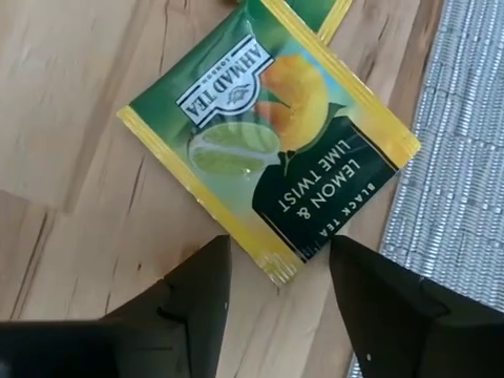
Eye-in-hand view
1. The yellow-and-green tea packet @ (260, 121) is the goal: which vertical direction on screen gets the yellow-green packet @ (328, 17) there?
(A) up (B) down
B
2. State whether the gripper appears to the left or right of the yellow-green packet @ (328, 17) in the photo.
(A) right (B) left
B
